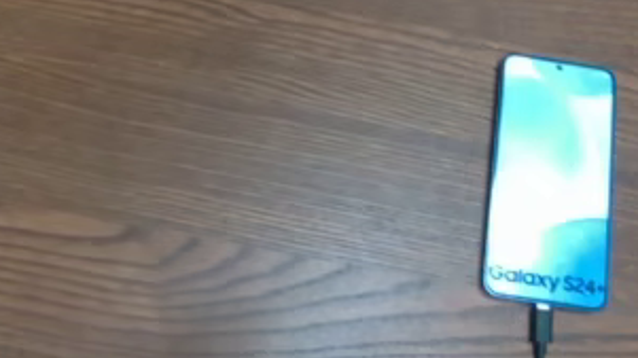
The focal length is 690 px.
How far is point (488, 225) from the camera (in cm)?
42.3
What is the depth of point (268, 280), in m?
0.410
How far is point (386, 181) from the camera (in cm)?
42.9
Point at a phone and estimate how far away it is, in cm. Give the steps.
Position in the image: (552, 189)
Edges: (545, 302), (555, 59)
Size in the image = √((555 − 545)² + (302 − 59)²) = 243 px
Actual size ≈ 15.7 cm
Distance = focal length × actual size / size in the image = 690 × 15.7 / 243 = 44.6 cm
